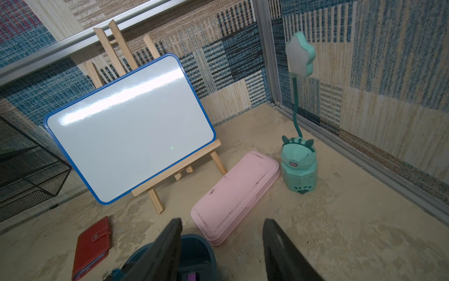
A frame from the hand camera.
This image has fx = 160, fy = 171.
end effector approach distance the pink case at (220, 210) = 15.4 cm
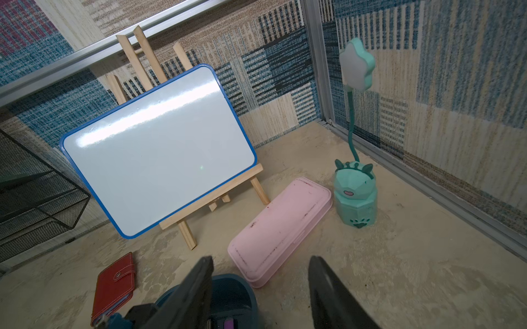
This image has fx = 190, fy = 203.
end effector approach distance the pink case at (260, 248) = 15.2 cm
